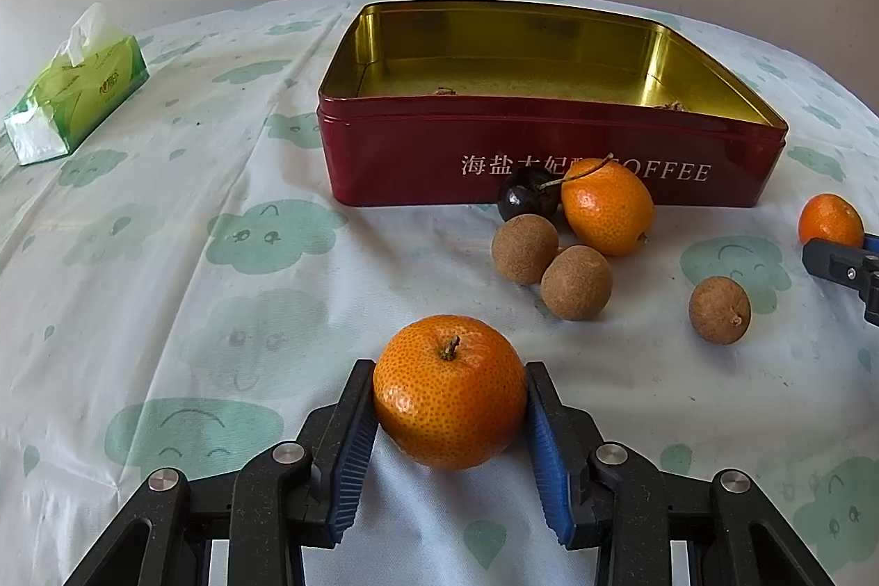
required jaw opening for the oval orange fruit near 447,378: 3.7 centimetres
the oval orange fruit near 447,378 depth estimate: 9.5 centimetres
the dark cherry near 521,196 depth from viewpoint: 16.1 centimetres
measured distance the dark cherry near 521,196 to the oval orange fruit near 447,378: 8.8 centimetres
